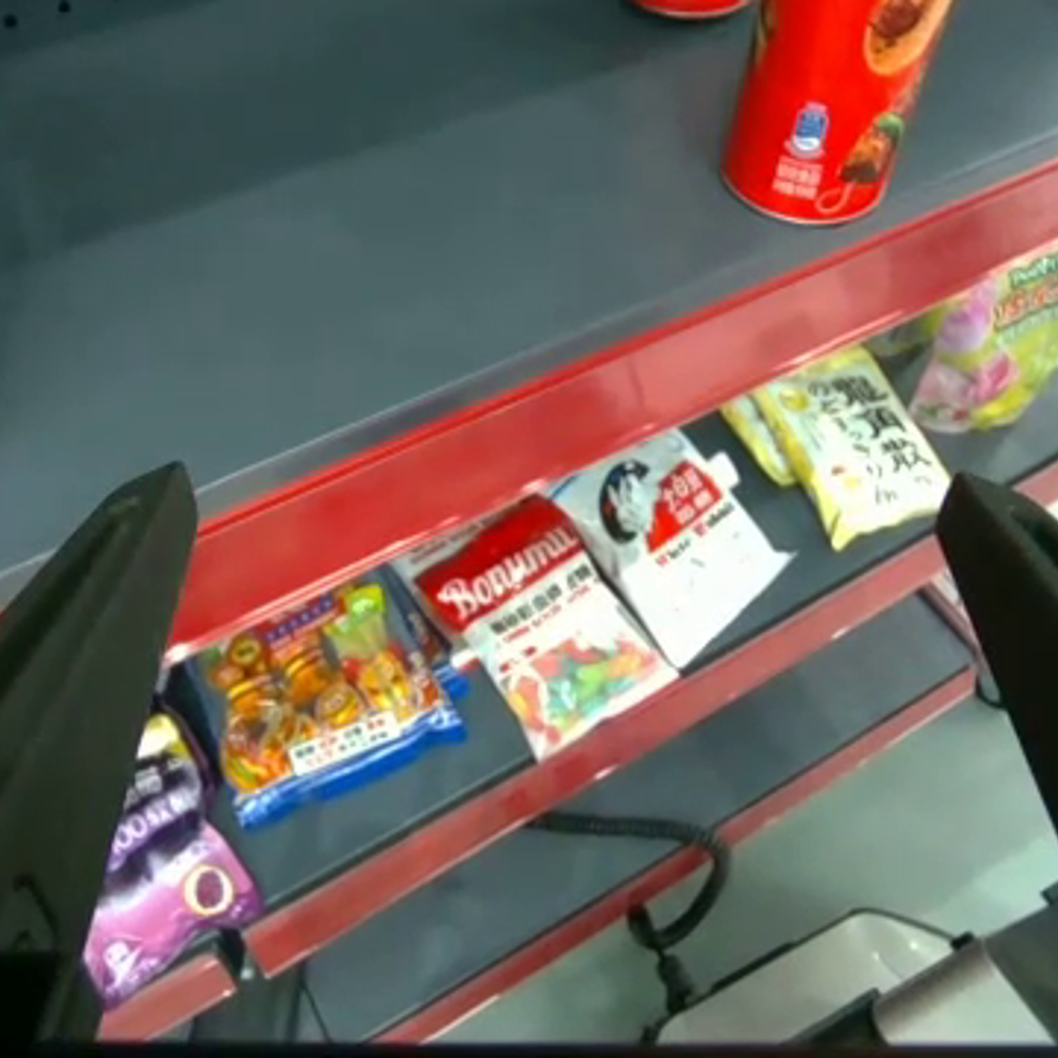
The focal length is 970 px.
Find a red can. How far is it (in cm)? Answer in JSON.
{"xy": [839, 54], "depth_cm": 33.6}
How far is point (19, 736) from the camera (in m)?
0.082
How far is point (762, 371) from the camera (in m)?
0.379
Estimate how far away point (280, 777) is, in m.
0.651
